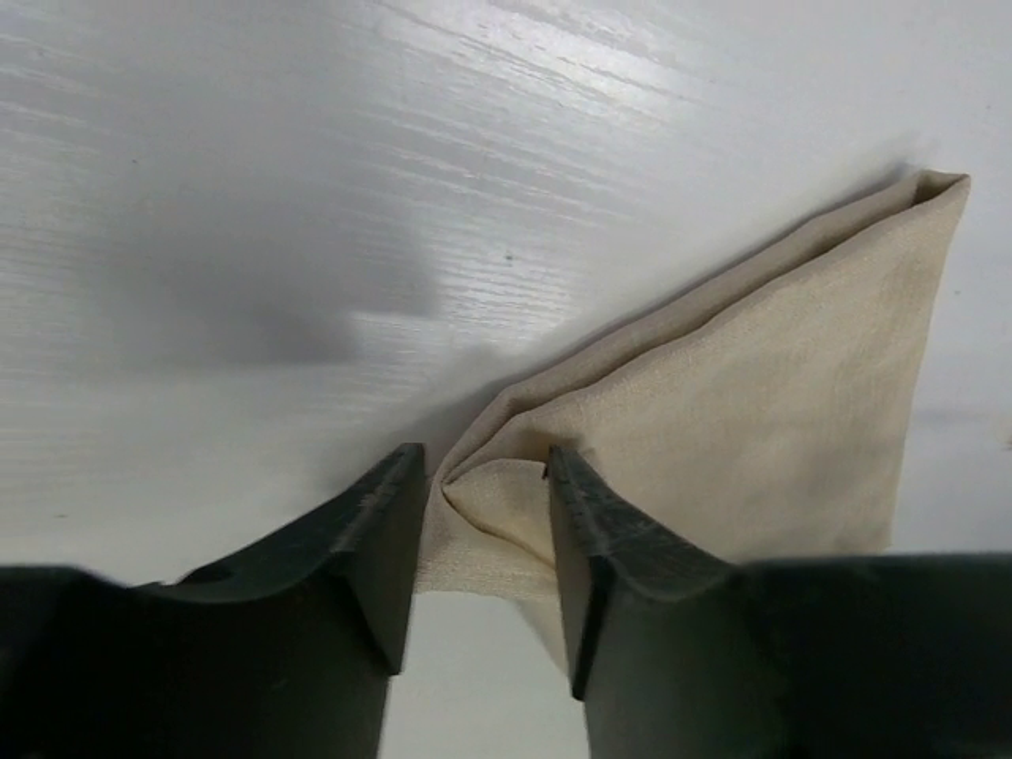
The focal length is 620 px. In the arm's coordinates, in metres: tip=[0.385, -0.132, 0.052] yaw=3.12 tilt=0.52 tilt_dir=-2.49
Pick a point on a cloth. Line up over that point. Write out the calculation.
Cloth: pixel (743, 411)
Where the gripper would land: (433, 376)
Error right in the image ≈ 0.121 m
Error up in the image ≈ -0.045 m
Image right, in the arm's axes = (cos(yaw), sin(yaw)) = (cos(3.12), sin(3.12)) = (-1.000, 0.022)
Image up, in the arm's axes = (-sin(yaw), cos(yaw)) = (-0.022, -1.000)
Move = error right × image right + error up × image up = 0.121 × (-1.000, 0.022) + (-0.045) × (-0.022, -1.000) = (-0.120, 0.048) m
New position = tip + move = (0.385, -0.132) + (-0.120, 0.048) = (0.265, -0.084) m
Length of the move = √((-0.120)² + 0.048²) = 0.129 m
Lined up before moving (within 0.02 m)? 0.129 ≥ 0.02, so no
